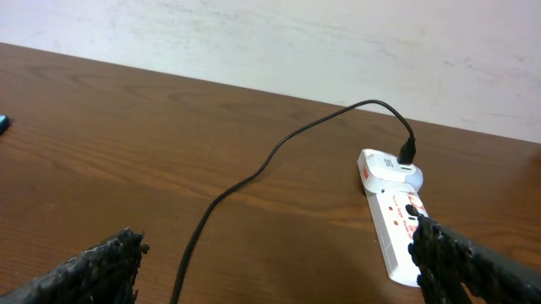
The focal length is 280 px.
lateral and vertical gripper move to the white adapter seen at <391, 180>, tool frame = Right by 14.7 cm and down by 9.8 cm.
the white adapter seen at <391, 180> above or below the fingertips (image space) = Above.
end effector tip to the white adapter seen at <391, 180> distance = 27.8 cm.
